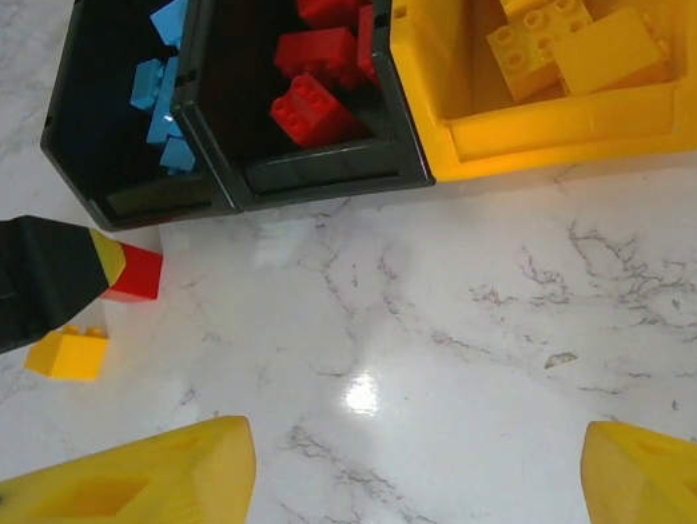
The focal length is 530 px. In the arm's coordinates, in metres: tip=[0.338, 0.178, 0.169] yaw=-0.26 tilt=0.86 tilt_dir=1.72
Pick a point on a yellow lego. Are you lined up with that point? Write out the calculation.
Yellow lego: pixel (520, 44)
Going straight down, the gripper lands at: (570, 436)
Offset right in the image ≈ -0.002 m
Offset up in the image ≈ 0.181 m
Image right, in the arm's axes = (cos(yaw), sin(yaw)) = (cos(-0.26), sin(-0.26)) = (0.966, -0.257)
Image up, in the arm's axes = (-sin(yaw), cos(yaw)) = (0.257, 0.966)
Move = offset right * image right + offset up * image up = -0.002 * (0.966, -0.257) + 0.181 * (0.257, 0.966) = (0.045, 0.175) m
Target = tip + move = (0.338, 0.178) + (0.045, 0.175) = (0.383, 0.353) m
Length of the move = sqrt(0.045^2 + 0.175^2) = 0.181 m
Lined up (within 0.02 m)? 0.181 >= 0.02, so no
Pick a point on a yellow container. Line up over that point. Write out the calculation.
Yellow container: pixel (446, 46)
Going straight down, the gripper lands at: (570, 436)
Offset right in the image ≈ -0.032 m
Offset up in the image ≈ 0.176 m
Image right, in the arm's axes = (cos(yaw), sin(yaw)) = (cos(-0.26), sin(-0.26)) = (0.966, -0.257)
Image up, in the arm's axes = (-sin(yaw), cos(yaw)) = (0.257, 0.966)
Move = offset right * image right + offset up * image up = -0.032 * (0.966, -0.257) + 0.176 * (0.257, 0.966) = (0.014, 0.178) m
Target = tip + move = (0.338, 0.178) + (0.014, 0.178) = (0.352, 0.356) m
Length of the move = sqrt(0.014^2 + 0.178^2) = 0.179 m
Lined up already (within 0.02 m)? 0.179 >= 0.02, so no
